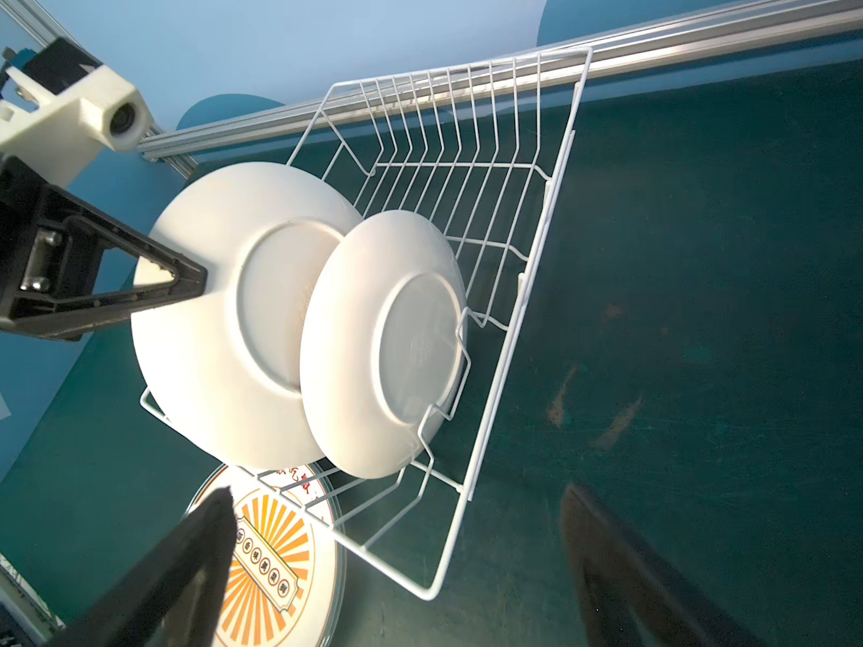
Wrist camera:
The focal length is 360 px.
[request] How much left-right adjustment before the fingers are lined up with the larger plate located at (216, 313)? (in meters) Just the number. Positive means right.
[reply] -0.097
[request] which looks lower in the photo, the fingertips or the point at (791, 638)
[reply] The point at (791, 638)
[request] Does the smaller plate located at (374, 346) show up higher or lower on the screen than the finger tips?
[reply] Higher
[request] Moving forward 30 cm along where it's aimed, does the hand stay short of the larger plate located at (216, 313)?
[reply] No
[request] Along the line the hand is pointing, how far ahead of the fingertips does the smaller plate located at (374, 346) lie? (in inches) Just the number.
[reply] 4.6
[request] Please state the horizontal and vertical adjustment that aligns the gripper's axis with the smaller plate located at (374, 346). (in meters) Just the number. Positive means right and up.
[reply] (-0.007, -0.035)
